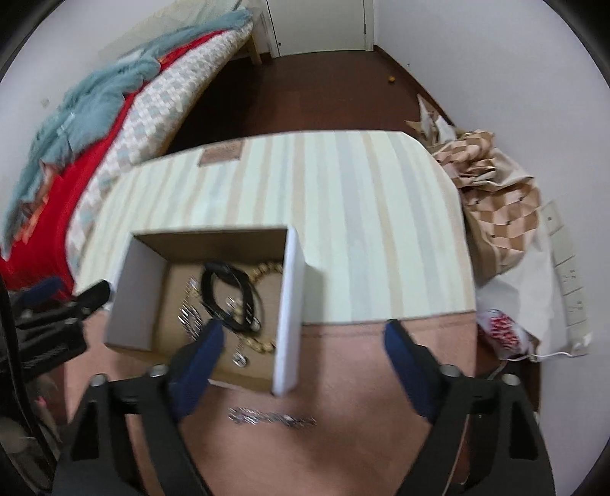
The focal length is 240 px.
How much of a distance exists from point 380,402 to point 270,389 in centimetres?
10.7

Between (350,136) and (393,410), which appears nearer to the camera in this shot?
(393,410)

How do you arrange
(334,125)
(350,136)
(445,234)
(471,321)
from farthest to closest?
(334,125) > (350,136) > (445,234) > (471,321)

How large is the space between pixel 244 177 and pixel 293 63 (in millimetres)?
1863

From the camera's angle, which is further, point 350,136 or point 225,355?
point 350,136

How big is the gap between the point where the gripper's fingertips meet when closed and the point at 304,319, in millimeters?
91

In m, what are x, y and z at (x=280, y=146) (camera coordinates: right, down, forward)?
(-0.034, -0.165, 0.316)

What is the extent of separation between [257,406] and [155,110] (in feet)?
2.400

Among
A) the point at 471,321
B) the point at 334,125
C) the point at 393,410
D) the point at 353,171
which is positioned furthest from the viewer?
the point at 334,125

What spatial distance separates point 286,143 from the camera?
31.7 cm

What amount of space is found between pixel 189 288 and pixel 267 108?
4.150 feet

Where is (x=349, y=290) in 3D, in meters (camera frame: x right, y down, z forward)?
(0.044, 0.031, 0.224)

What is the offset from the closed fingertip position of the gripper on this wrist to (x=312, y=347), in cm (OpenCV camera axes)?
(0.7, 4.5, 7.8)

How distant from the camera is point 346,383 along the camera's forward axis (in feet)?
0.621

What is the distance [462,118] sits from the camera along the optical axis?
2.463 ft

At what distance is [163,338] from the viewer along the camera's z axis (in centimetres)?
22.4

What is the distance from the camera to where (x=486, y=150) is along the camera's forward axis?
44.8 cm

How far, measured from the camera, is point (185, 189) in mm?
309

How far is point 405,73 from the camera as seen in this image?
3.683 ft

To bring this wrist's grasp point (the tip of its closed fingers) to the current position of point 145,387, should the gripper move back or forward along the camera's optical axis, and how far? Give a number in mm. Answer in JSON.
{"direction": "back", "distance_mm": 72}

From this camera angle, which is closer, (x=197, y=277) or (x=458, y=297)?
(x=458, y=297)

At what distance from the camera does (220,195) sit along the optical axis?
29.3 cm

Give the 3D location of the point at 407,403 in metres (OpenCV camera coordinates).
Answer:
(0.097, 0.134, 0.173)

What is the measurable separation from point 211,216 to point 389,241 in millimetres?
217

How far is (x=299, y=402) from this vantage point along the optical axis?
18.7cm

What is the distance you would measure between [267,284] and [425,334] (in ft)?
0.544

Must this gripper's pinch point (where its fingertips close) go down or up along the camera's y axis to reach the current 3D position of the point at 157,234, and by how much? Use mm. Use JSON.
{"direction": "up", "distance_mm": 60}
